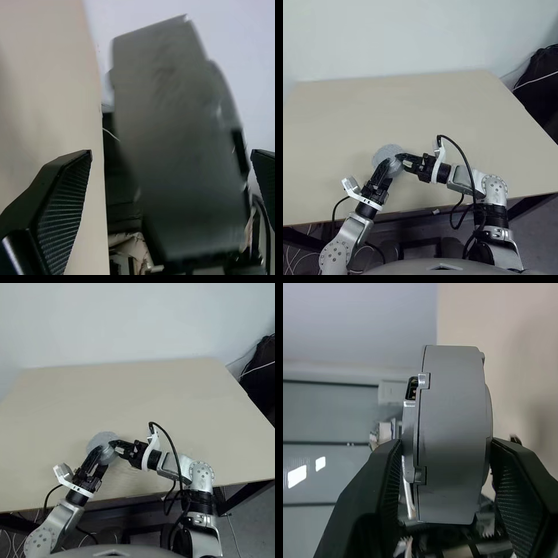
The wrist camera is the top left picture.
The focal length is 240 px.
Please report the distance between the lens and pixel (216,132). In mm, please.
about 89 mm
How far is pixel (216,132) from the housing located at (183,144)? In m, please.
about 0.014 m
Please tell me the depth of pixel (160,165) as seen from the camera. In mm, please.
about 90 mm
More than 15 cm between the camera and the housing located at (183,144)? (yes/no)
no
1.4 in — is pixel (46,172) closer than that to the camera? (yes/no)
no
